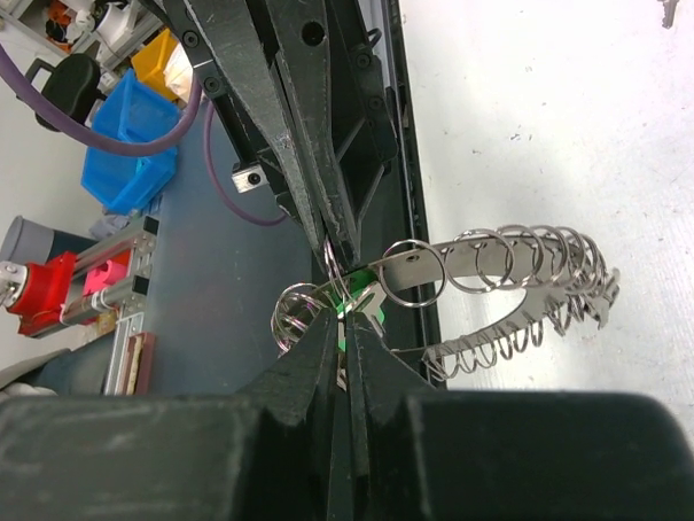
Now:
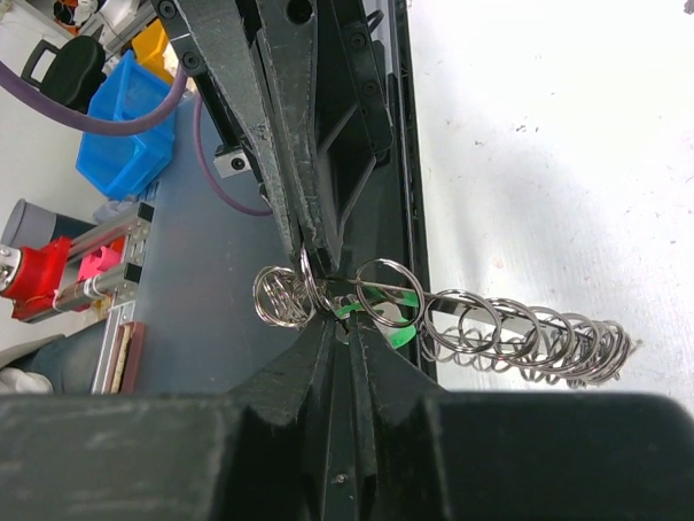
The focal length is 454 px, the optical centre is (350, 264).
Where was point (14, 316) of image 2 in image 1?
[20, 331]
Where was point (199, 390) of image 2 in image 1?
[211, 397]
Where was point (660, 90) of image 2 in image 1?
[643, 98]
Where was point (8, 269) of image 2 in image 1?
[15, 285]
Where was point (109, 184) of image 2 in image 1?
[114, 198]
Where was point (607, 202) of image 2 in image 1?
[598, 204]
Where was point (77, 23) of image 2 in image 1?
[69, 40]
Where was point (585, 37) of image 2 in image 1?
[572, 50]
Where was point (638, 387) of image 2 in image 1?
[630, 378]
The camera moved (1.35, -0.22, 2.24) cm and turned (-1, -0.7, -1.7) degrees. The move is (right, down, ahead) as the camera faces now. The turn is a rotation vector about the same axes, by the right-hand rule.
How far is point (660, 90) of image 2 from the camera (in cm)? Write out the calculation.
Same point in image 1: (643, 98)
Lens distortion: small
Corrected for the turn = (643, 98) rotated by (1, 0.7, 1.7) degrees = (658, 97)
Parallax in y = 97 − 90 = 7 px, too small to triangulate
Estimated depth ≈ 36.8 cm
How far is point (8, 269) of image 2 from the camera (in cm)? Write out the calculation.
Same point in image 1: (15, 285)
Lens distortion: small
Corrected for the turn = (15, 285) rotated by (1, 0.7, 1.7) degrees = (23, 267)
Parallax in x = 23 − 8 = 15 px
Pixels from centre = 23 − 350 = -327 px
Depth = (focal length × move right − pixels from centre × move ahead) / parallax = (454 × 1.35 − (-327) × 2.24) / 15 = (612.9 − (-732.48)) / 15 = 1345.38 / 15 = 89.7 cm
